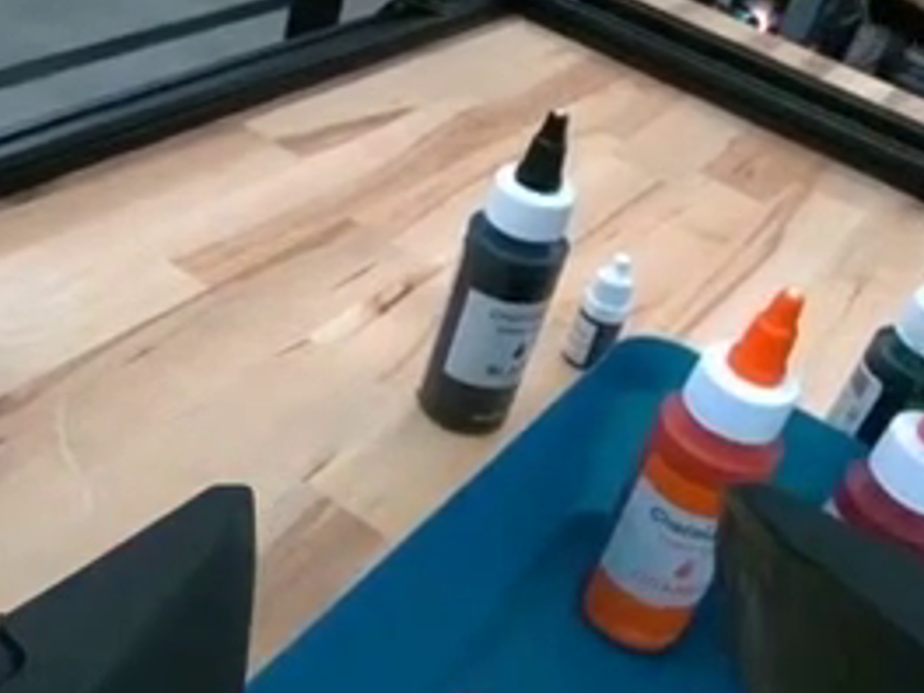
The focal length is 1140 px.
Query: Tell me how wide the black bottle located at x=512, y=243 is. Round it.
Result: 3 cm.
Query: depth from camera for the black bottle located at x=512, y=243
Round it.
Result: 37 cm.
